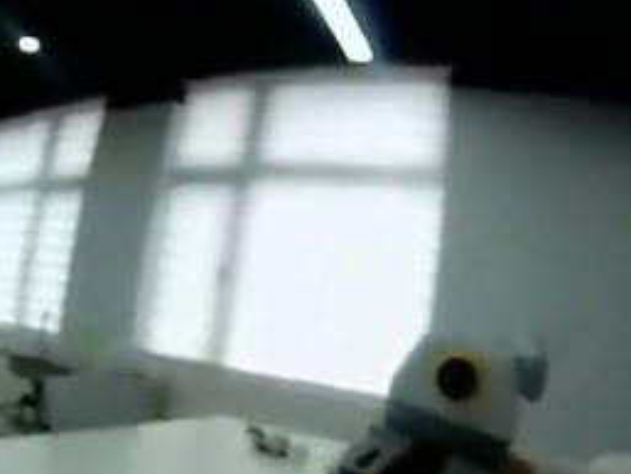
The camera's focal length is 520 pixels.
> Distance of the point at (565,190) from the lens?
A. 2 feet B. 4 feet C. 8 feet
C
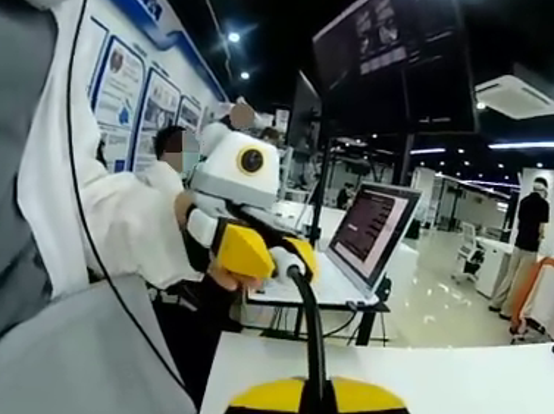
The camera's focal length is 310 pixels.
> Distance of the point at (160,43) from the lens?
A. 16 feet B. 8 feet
B
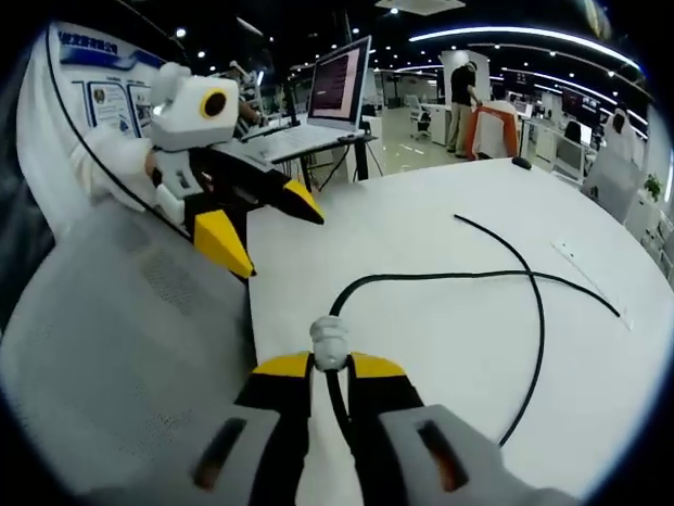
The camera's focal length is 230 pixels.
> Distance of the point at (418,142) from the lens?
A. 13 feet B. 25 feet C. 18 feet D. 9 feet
A
